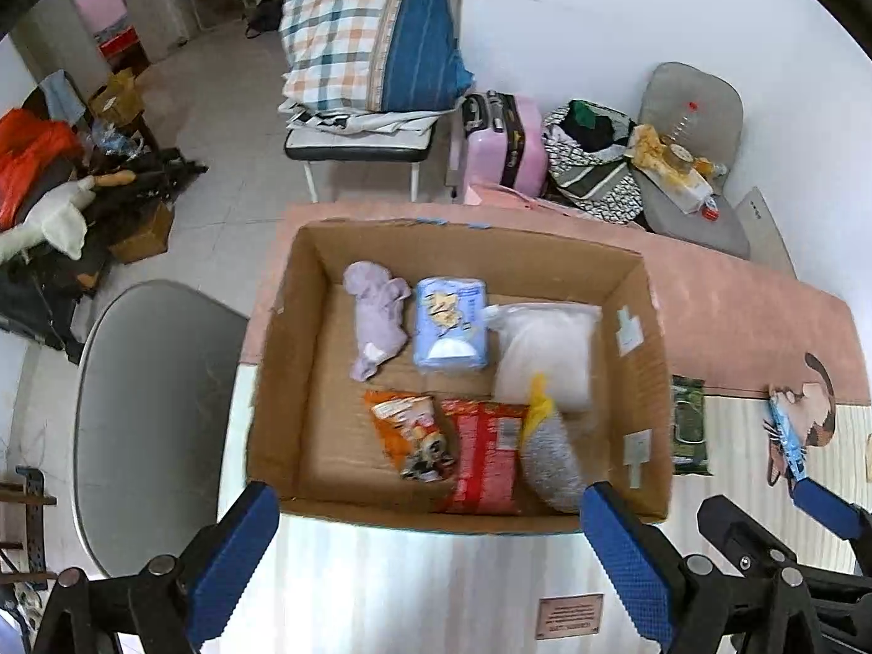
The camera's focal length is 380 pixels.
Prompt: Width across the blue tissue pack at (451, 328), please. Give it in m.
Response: Roughly 0.072 m.

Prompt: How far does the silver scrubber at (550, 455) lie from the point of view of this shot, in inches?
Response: Approximately 12.2 in.

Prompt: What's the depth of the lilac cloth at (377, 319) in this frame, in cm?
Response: Its depth is about 36.0 cm.

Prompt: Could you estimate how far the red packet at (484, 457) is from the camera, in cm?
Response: Somewhere near 32.7 cm.

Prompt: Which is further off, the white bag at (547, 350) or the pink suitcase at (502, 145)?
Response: The pink suitcase, it's more distant.

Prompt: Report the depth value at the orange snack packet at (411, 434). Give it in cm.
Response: Roughly 32.8 cm from the viewpoint.

